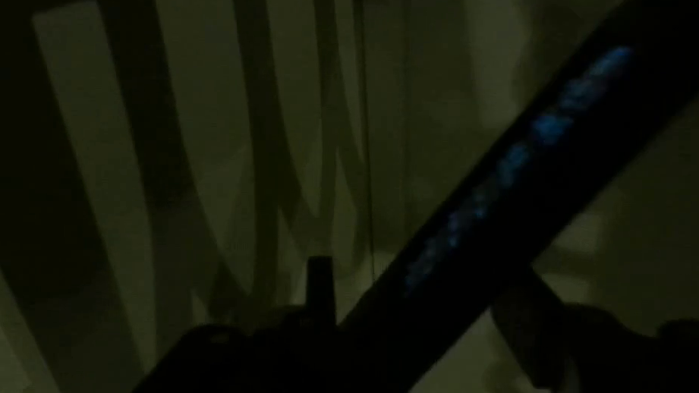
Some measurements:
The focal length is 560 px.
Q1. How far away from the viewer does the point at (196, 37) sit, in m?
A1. 0.176 m.

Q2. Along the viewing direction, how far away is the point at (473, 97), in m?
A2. 0.304 m.

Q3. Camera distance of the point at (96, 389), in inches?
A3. 6.3 in.

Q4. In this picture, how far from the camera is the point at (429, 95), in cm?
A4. 31.0 cm.

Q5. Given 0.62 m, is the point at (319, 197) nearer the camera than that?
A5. Yes.

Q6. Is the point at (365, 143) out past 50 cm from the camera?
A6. No.

